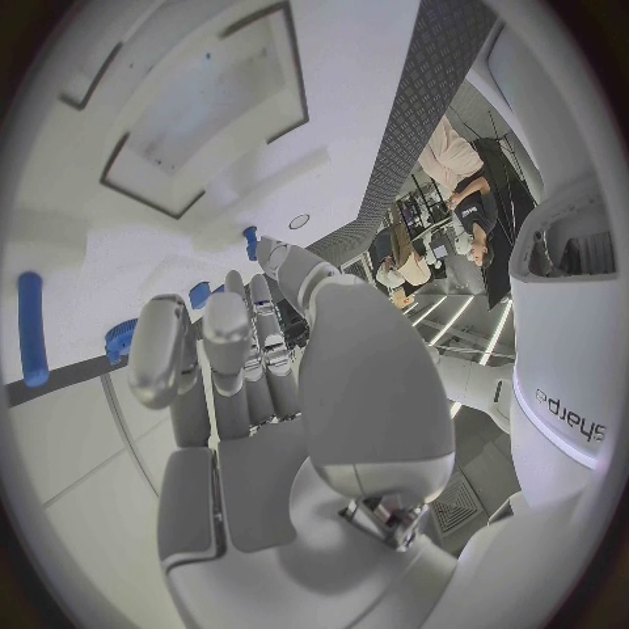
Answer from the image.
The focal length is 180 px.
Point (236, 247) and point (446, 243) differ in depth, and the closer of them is point (236, 247).
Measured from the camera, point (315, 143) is nine centimetres away.
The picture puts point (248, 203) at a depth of ten centimetres.
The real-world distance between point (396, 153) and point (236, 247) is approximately seventeen centimetres.
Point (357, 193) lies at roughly seventeen centimetres from the camera.
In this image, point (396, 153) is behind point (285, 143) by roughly five centimetres.
